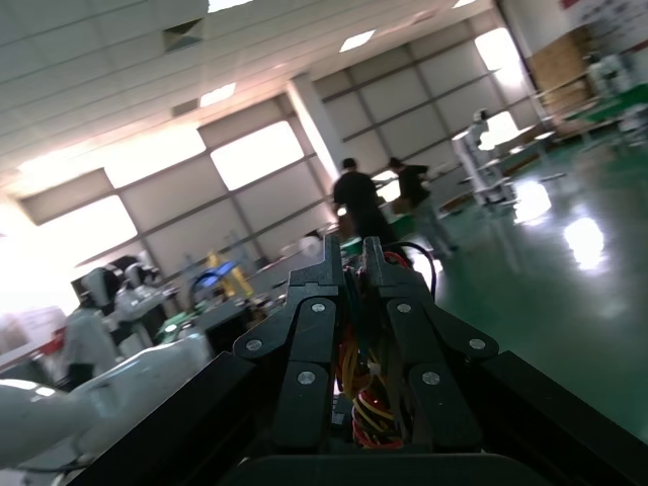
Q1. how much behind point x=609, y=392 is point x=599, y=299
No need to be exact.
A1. Approximately 3 feet.

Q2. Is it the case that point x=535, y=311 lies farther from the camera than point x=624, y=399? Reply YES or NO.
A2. YES.

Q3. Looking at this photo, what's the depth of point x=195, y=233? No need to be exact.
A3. Approximately 24 feet.

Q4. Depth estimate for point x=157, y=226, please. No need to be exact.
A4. Approximately 23 feet.

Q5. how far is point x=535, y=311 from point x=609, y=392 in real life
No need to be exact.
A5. Approximately 4 feet.

